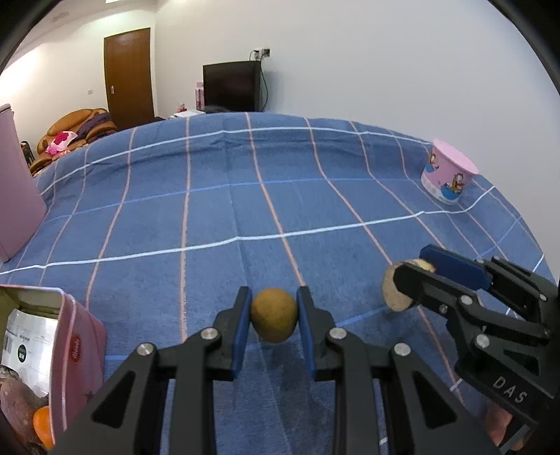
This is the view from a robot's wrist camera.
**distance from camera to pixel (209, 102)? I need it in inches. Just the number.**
63.3

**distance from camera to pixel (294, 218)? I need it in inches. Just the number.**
8.4

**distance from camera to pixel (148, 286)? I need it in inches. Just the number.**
5.6

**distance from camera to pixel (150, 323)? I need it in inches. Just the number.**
4.8

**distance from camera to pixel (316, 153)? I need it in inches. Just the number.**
11.4

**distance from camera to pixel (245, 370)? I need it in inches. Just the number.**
4.3

